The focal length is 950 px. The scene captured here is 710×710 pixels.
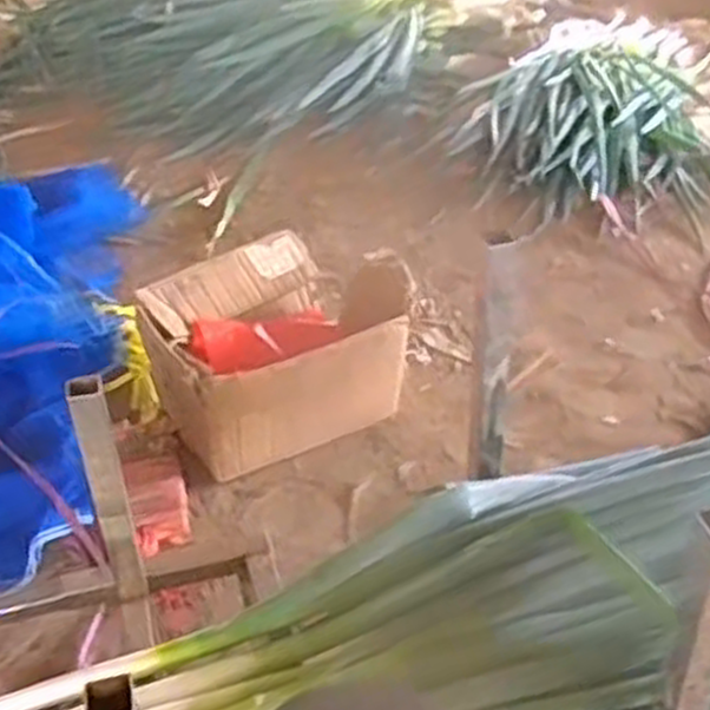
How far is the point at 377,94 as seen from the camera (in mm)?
2230

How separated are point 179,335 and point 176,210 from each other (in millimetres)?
714

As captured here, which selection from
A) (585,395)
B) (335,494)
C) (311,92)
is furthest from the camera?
(311,92)

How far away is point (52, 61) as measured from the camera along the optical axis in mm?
2697

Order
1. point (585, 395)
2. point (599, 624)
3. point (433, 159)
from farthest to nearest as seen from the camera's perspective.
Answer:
point (433, 159)
point (585, 395)
point (599, 624)

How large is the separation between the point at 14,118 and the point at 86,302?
1085 millimetres

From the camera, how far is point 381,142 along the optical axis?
218.0cm

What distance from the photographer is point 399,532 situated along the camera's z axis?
81.9 centimetres

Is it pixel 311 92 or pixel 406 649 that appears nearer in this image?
pixel 406 649

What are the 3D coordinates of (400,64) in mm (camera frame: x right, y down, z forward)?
(111, -718, 2382)

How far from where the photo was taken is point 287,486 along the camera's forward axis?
127.4cm

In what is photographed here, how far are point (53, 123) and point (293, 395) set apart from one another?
4.890ft

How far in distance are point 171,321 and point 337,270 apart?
55.4cm

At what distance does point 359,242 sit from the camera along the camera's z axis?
189.6cm

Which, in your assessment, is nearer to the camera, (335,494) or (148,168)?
(335,494)

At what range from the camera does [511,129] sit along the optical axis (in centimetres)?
205.9

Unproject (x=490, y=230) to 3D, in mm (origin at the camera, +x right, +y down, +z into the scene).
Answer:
(254, -234, 1813)

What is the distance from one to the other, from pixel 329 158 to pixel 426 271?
0.505 meters

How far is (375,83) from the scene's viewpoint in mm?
2316

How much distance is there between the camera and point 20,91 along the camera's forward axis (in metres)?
2.590

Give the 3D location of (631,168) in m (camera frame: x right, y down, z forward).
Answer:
(0.555, -0.375, 1.953)

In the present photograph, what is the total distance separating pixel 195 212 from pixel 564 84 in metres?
0.867

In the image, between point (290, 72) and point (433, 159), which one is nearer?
point (433, 159)
